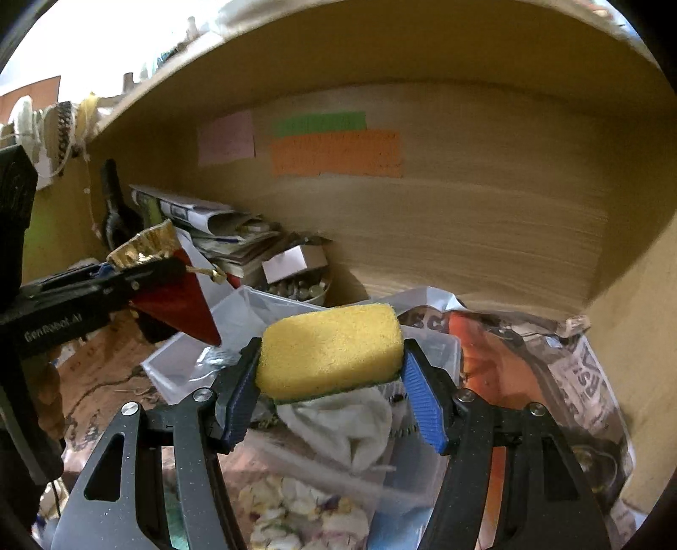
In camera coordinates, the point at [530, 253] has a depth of 28 centimetres.
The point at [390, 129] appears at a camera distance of 29 centimetres.
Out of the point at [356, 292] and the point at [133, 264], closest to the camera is the point at [133, 264].
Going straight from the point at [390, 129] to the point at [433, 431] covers 33 centimetres.
